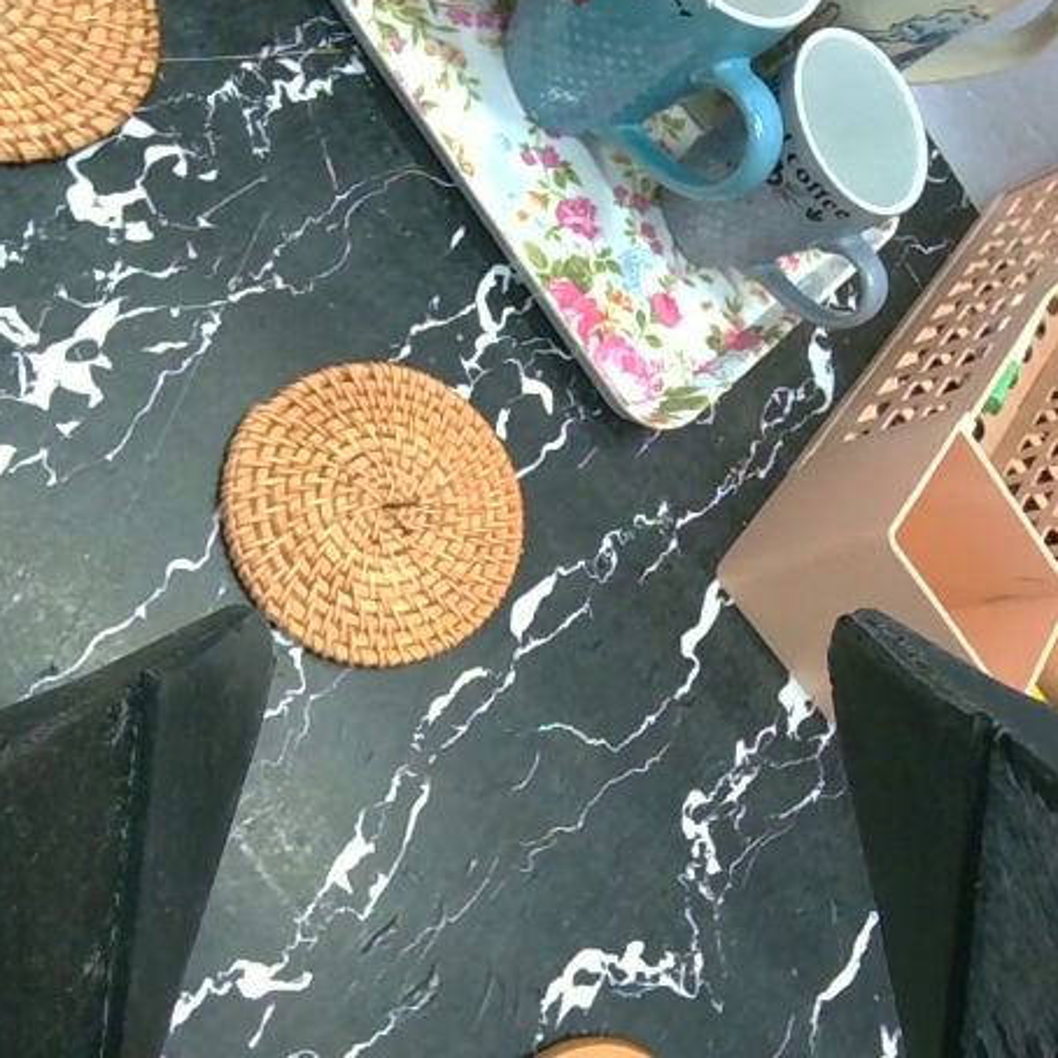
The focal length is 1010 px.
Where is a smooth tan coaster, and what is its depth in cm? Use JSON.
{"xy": [371, 504], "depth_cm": 31.9}
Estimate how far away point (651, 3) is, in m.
0.307
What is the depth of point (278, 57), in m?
0.335
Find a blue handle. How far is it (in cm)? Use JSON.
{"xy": [728, 78], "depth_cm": 32.3}
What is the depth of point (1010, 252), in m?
0.487
